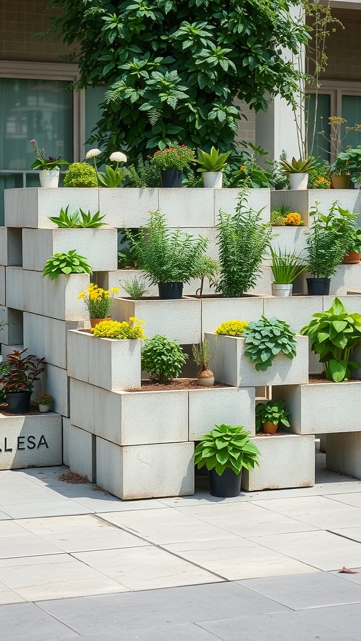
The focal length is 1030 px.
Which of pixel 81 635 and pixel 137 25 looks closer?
pixel 81 635

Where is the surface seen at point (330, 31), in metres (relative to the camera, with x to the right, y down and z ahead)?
(2.29, -4.41, 15.73)

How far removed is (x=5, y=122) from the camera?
47.2 ft

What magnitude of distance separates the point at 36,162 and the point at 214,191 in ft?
5.87

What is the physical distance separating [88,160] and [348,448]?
5.83m

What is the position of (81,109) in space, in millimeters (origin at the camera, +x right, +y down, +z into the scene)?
(-1396, -2982, 14602)

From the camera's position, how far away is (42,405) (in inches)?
388

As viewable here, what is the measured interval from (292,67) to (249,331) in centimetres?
473

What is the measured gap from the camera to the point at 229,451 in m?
8.37

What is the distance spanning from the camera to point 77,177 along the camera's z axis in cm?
1003

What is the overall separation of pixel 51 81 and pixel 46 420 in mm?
6517

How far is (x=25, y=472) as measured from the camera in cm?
951

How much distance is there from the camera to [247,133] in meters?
14.4

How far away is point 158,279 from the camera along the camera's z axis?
31.0 ft

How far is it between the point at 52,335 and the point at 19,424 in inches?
35.0

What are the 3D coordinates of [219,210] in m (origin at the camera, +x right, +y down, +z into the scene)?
(0.39, -1.09, 10.26)

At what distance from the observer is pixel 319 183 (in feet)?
36.8

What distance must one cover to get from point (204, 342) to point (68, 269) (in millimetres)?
1421

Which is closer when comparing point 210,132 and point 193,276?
point 193,276

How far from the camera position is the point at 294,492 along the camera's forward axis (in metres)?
8.81

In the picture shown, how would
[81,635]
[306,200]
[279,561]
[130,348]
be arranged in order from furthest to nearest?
[306,200], [130,348], [279,561], [81,635]

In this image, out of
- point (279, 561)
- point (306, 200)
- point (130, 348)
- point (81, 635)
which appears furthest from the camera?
point (306, 200)

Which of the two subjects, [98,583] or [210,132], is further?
[210,132]
